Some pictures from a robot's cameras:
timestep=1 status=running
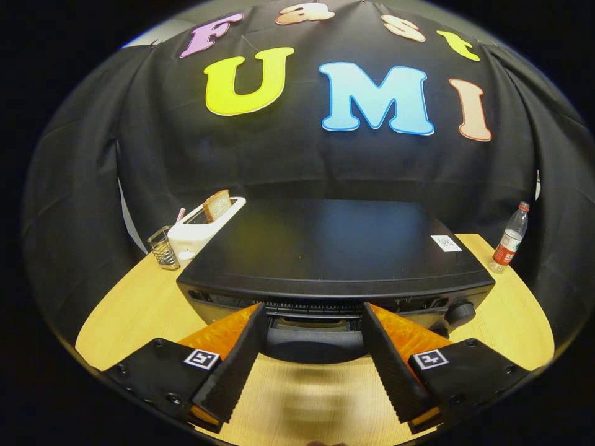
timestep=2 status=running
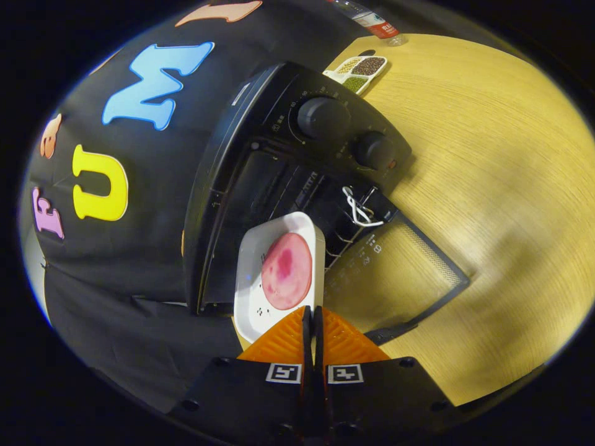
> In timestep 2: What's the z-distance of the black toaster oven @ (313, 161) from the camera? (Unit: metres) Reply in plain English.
In camera coordinates, the black toaster oven @ (313, 161) has a depth of 0.145 metres.
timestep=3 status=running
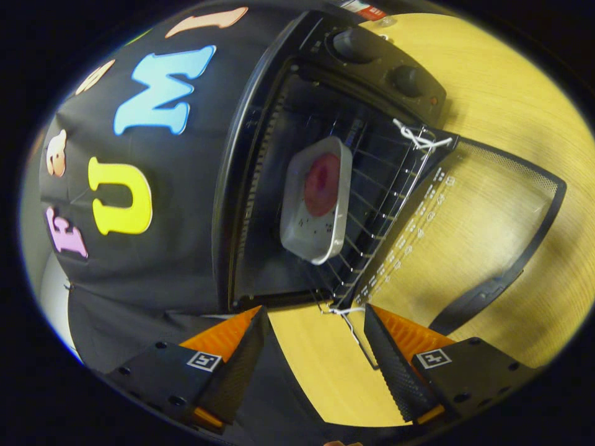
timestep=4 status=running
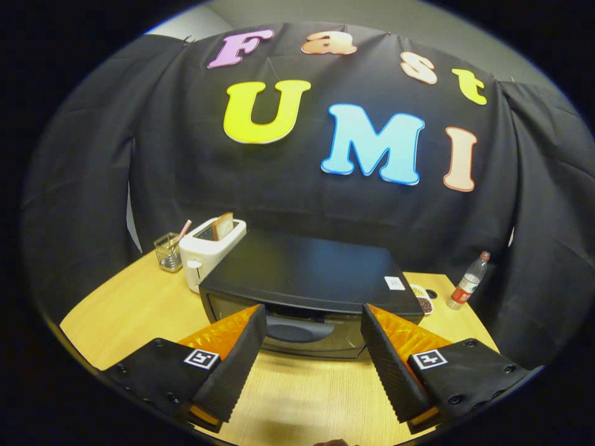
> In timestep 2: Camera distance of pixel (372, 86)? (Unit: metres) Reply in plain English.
From where the picture was taken, pixel (372, 86) is about 0.277 metres away.
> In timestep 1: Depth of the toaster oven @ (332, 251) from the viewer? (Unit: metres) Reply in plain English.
By my estimate, the toaster oven @ (332, 251) is 0.197 metres from the camera.
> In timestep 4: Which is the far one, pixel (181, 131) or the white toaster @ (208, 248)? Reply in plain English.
Of pixel (181, 131) and the white toaster @ (208, 248), the one with the larger depth is pixel (181, 131).
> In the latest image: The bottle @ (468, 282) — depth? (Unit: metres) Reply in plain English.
From the lens, the bottle @ (468, 282) is about 0.386 metres away.
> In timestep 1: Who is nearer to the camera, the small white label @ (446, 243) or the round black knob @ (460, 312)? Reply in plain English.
The nearer to the camera, of the small white label @ (446, 243) and the round black knob @ (460, 312), is the round black knob.
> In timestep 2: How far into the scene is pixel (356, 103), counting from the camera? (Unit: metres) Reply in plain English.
Pixel (356, 103) has a depth from the camera of 0.122 metres.
